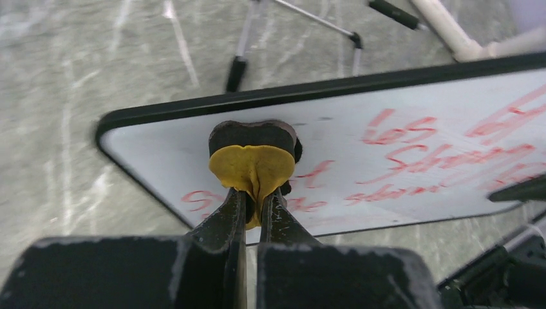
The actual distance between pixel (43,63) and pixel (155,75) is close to 3.7 inches.
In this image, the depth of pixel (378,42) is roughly 15.4 inches.
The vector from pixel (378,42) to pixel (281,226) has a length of 15.1 inches.
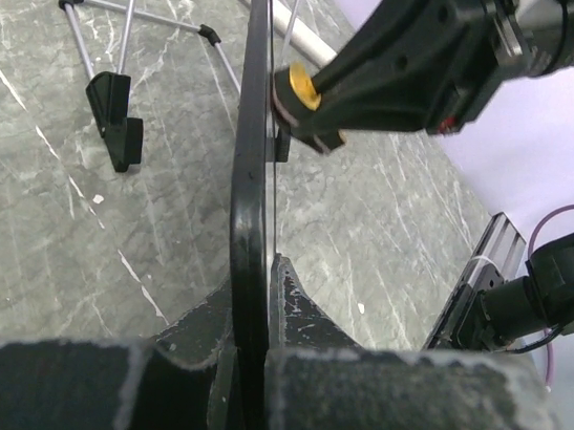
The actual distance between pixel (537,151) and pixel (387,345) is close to 19.3 inches.
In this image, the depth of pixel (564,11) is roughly 8.3 inches.
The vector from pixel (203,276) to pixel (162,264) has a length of 1.2 inches.
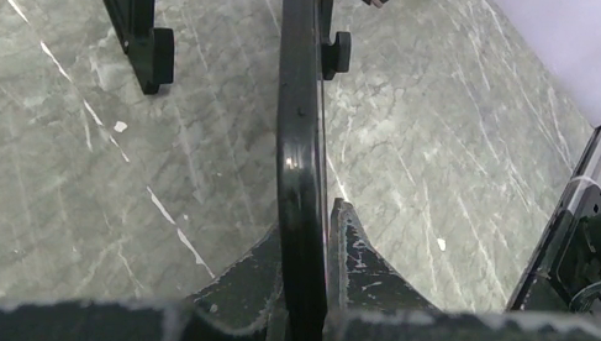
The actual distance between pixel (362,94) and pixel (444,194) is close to 4.2 inches.
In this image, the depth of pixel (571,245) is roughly 19.4 inches.
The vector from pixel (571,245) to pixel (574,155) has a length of 6.9 inches.
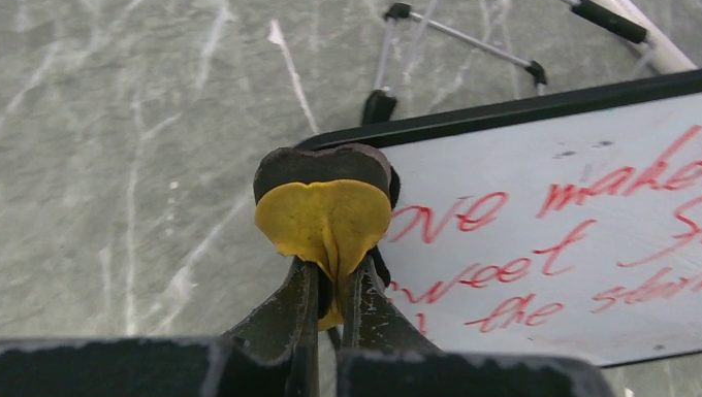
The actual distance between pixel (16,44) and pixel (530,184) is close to 12.0 inches.
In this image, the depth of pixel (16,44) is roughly 10.8 inches.
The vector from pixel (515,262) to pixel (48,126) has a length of 10.6 inches.
